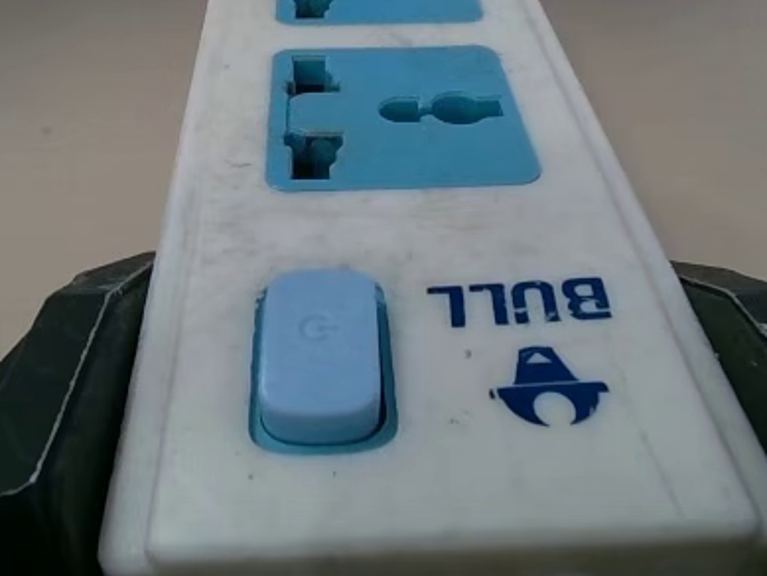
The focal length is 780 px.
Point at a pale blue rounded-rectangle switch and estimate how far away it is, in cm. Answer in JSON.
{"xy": [318, 358], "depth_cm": 6.7}
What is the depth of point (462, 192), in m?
0.087
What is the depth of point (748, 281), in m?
0.077
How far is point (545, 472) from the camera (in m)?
0.062
